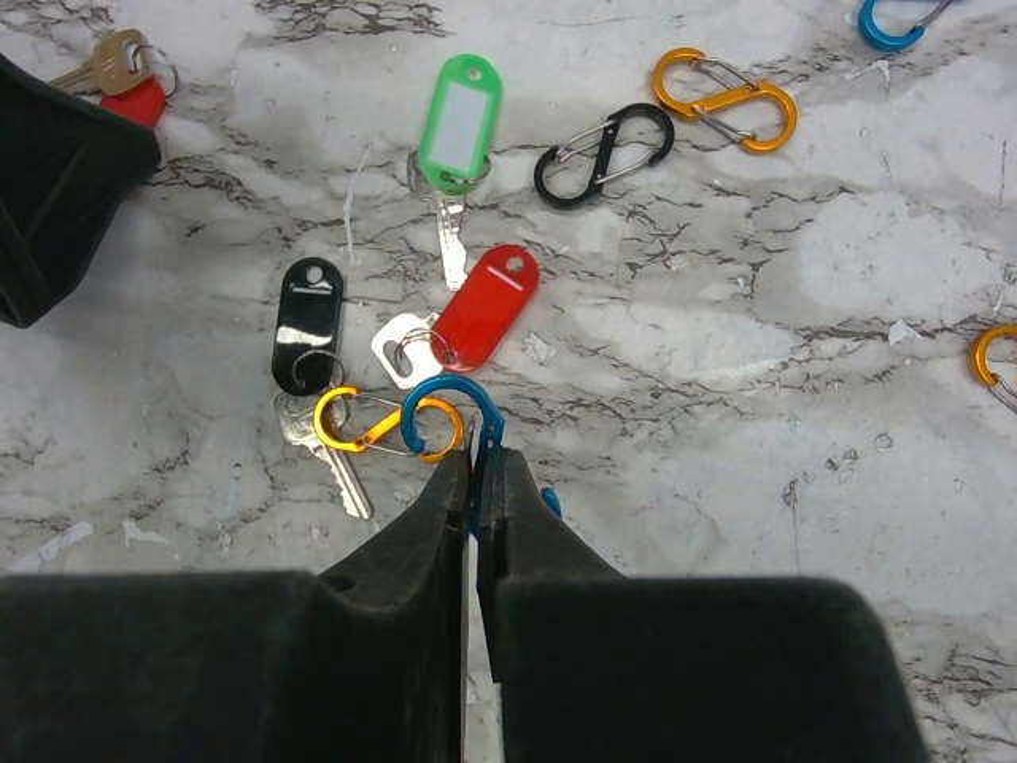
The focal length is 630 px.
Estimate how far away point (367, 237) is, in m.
0.22
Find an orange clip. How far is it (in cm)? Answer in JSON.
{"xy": [369, 420], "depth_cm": 21.9}
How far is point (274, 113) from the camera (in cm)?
22.3
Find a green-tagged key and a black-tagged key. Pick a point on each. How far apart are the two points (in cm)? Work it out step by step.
Green-tagged key: at (458, 126), depth: about 21.2 cm
Black-tagged key: at (305, 326), depth: about 21.7 cm
Gap across the image: about 8.6 cm
Depth gap = 21.7 - 21.2 = 0.5 cm
Total distance = sqrt(gap across the image^2 + depth gap^2) = sqrt(8.6^2 + 0.5^2) = 8.6 cm
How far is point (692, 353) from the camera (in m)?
0.21
